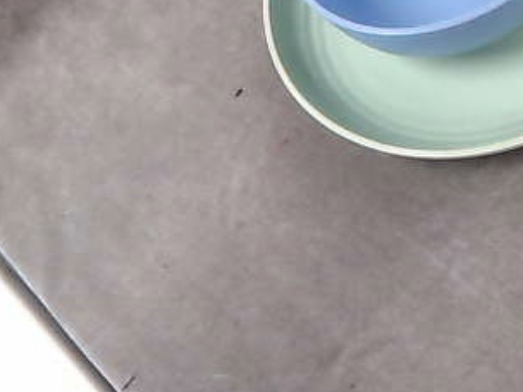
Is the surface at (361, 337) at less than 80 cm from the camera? Yes
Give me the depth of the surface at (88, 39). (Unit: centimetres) 47.2 cm
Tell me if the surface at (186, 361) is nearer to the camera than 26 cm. No
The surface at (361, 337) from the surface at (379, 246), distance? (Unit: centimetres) 4.2 cm
